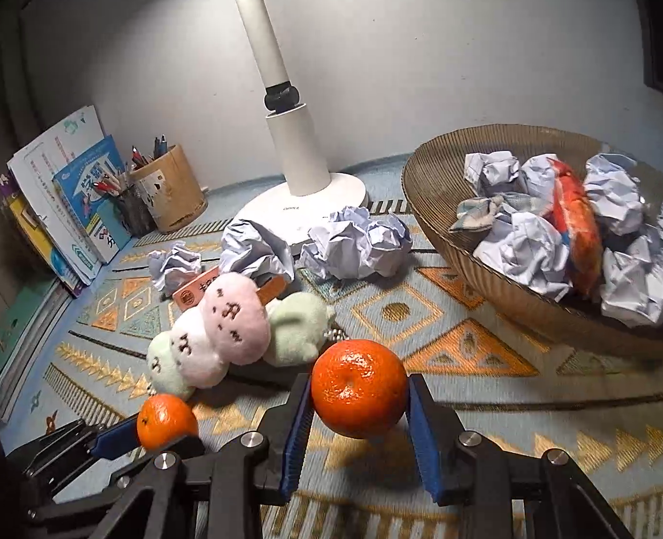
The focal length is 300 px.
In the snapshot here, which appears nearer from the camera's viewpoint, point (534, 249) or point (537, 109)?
point (534, 249)

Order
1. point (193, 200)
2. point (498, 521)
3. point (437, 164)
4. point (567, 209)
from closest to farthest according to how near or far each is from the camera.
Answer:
1. point (498, 521)
2. point (567, 209)
3. point (437, 164)
4. point (193, 200)

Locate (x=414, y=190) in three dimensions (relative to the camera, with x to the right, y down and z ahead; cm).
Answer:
(5.4, -5.4, 19.0)

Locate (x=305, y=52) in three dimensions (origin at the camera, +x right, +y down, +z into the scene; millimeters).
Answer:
(-37, -264, 290)

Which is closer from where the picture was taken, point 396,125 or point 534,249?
point 534,249

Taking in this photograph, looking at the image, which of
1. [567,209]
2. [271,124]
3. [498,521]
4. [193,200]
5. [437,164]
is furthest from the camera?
[193,200]

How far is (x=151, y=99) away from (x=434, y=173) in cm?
46.3

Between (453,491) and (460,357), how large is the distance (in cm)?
11.3

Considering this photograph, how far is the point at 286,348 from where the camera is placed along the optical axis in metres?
0.17

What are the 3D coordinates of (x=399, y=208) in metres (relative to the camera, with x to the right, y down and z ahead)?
(0.068, -0.063, 0.294)

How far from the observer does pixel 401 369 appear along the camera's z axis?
4.05 inches

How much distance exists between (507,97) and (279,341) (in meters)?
0.34

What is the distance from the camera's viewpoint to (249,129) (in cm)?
38.4

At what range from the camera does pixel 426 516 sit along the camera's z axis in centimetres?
9.7

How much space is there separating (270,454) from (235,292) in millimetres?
108

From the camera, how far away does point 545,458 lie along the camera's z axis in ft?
0.18

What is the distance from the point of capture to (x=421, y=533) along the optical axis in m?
0.09

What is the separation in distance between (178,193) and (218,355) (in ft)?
1.10

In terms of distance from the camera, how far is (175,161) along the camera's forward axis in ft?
1.26

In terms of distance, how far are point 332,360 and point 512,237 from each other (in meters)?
0.12

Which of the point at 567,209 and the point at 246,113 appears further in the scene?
the point at 246,113

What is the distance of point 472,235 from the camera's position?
7.32 inches

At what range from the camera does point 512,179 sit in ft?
0.69
